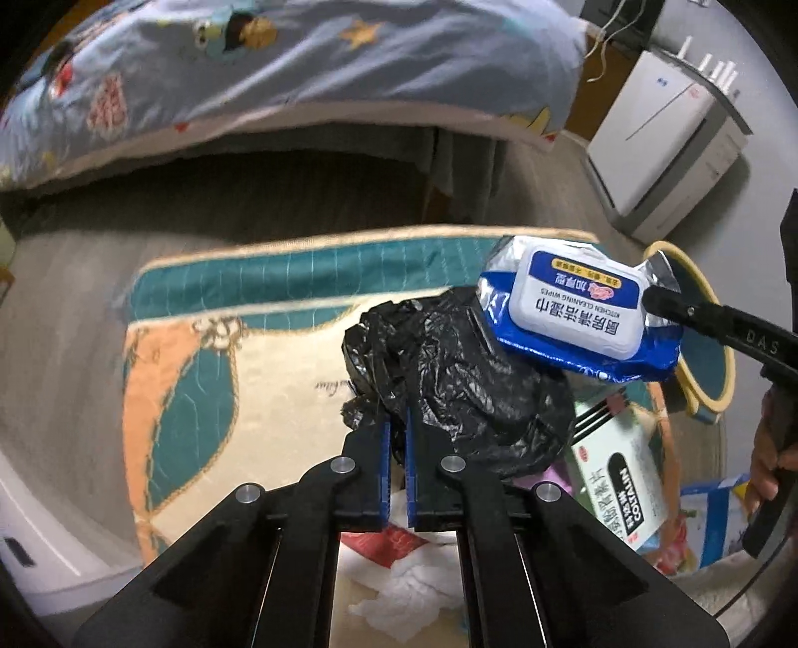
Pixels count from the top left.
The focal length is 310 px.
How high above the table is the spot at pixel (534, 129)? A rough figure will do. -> 3 in
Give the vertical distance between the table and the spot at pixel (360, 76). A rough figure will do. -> 3 in
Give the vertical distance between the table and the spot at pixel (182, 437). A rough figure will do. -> 0 in
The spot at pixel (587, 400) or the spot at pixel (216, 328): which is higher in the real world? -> The spot at pixel (587, 400)
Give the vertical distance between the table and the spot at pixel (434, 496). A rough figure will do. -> 5 in
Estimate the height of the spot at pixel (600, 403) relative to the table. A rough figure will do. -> 2 in
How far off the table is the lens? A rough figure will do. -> 8 in
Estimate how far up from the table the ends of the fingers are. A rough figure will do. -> 3 in
